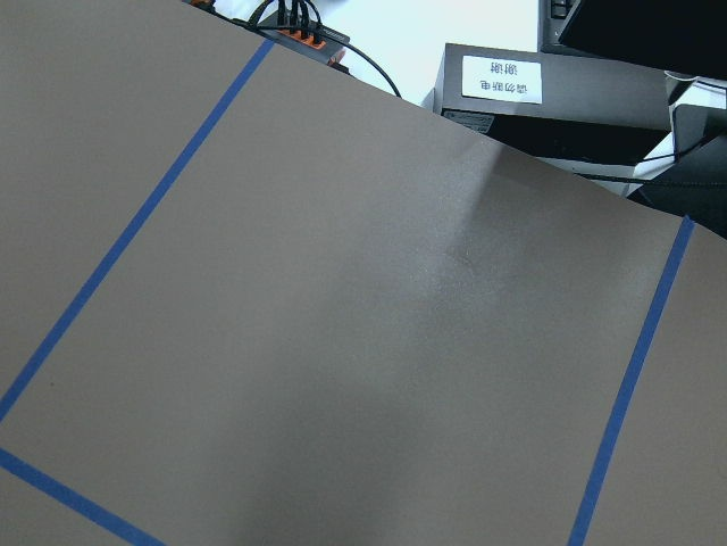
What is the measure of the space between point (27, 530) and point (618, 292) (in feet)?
1.518

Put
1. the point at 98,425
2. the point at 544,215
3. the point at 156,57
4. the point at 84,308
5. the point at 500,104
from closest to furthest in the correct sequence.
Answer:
the point at 98,425 < the point at 84,308 < the point at 544,215 < the point at 156,57 < the point at 500,104

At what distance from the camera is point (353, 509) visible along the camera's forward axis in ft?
1.186

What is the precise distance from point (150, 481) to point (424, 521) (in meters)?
0.191

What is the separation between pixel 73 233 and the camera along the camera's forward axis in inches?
16.45

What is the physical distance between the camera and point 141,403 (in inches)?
14.90

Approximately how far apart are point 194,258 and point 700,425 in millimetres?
405

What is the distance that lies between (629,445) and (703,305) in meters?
0.132

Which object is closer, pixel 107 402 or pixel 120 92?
pixel 107 402

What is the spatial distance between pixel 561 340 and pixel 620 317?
0.053m

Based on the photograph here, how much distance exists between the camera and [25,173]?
433mm

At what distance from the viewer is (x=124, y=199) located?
0.429 m

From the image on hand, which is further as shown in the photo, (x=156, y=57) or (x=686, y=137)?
(x=686, y=137)

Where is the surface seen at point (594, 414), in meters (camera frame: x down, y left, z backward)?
(0.106, -0.171, -0.389)

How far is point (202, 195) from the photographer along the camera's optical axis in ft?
1.421

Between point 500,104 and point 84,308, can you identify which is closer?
point 84,308

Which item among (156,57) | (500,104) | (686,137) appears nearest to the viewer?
(156,57)

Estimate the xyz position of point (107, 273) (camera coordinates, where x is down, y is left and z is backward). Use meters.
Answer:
(0.002, 0.200, -0.409)

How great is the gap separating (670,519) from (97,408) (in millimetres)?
415

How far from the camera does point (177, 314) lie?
400 mm

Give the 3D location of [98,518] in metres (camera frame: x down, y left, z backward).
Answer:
(0.167, 0.180, -0.354)

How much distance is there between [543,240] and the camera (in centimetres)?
43.2

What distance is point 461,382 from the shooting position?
1.288 feet
